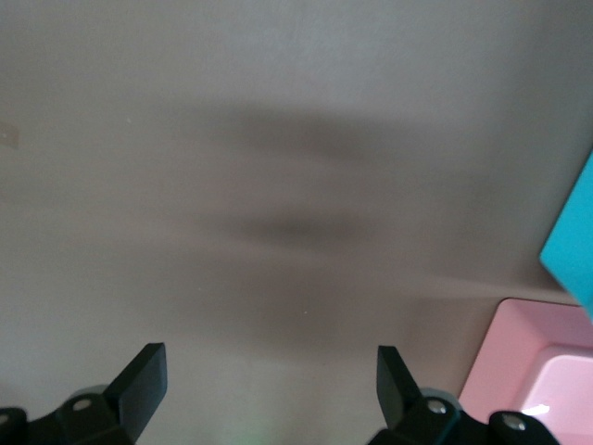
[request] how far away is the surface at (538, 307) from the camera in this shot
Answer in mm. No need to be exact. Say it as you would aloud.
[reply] three hundred ninety-seven millimetres
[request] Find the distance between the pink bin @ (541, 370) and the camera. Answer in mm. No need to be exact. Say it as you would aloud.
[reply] three hundred twenty-six millimetres
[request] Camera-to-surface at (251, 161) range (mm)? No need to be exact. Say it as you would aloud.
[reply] three hundred fifty-four millimetres
